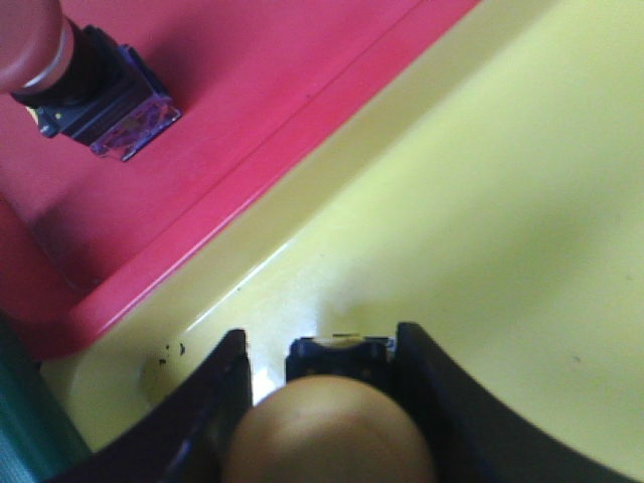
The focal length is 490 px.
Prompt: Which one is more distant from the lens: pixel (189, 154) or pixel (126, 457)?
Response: pixel (189, 154)

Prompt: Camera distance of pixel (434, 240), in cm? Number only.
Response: 18.7

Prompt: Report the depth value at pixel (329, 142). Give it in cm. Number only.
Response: 17.7

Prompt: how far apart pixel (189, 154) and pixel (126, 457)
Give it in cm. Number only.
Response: 15.6

